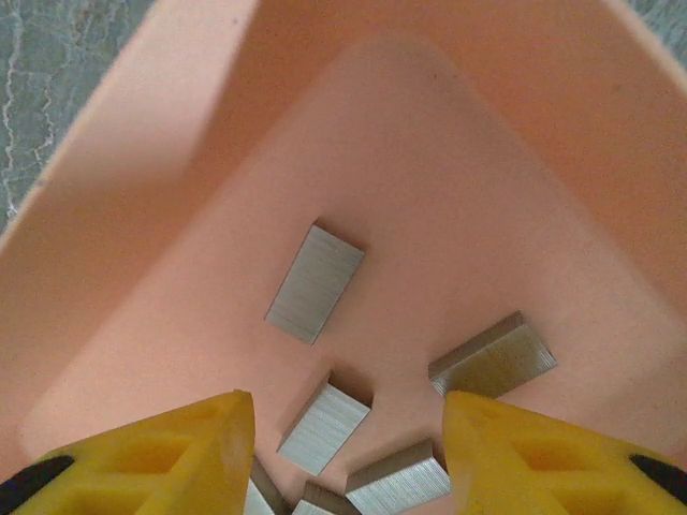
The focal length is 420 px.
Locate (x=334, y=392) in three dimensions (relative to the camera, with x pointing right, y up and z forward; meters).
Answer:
(-0.003, -0.033, 0.102)

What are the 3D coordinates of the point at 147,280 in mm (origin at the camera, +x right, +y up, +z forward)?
(-50, -7, 105)

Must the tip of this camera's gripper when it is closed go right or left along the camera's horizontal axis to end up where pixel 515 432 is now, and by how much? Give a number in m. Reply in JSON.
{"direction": "right", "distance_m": 0.028}

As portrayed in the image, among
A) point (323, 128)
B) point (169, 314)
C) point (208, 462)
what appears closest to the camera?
point (208, 462)

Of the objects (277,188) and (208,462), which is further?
(277,188)

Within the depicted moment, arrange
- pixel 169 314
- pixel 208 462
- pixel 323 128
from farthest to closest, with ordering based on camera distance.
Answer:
pixel 169 314
pixel 323 128
pixel 208 462

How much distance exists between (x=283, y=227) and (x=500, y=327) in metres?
0.053

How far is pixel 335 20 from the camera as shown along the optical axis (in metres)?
0.080

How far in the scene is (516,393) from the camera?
9.9 cm

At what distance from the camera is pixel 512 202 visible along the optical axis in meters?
0.086

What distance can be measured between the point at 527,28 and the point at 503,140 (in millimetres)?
20

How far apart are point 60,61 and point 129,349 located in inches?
2.82

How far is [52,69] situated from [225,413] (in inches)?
3.28

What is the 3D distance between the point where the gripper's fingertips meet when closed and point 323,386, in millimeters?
11

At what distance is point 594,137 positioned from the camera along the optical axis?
7.9 cm

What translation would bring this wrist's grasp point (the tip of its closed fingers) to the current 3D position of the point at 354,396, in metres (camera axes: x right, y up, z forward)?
(0.001, 0.000, 0.010)

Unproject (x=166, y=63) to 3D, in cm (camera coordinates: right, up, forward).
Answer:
(-3.8, 4.0, 8.7)

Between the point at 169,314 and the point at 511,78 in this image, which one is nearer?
the point at 511,78

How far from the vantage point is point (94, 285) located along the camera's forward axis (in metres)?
0.108

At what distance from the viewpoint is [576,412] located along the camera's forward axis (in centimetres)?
9.9

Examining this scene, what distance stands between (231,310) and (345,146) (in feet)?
0.162

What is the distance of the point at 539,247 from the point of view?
88 mm

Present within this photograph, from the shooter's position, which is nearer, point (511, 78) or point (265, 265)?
point (511, 78)

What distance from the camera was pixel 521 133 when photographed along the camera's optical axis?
81 mm

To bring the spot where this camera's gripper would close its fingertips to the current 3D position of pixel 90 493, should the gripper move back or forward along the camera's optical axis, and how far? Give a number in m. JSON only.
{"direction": "back", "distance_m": 0.036}

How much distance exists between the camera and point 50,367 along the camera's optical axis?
120 millimetres

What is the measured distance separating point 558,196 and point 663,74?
27 mm
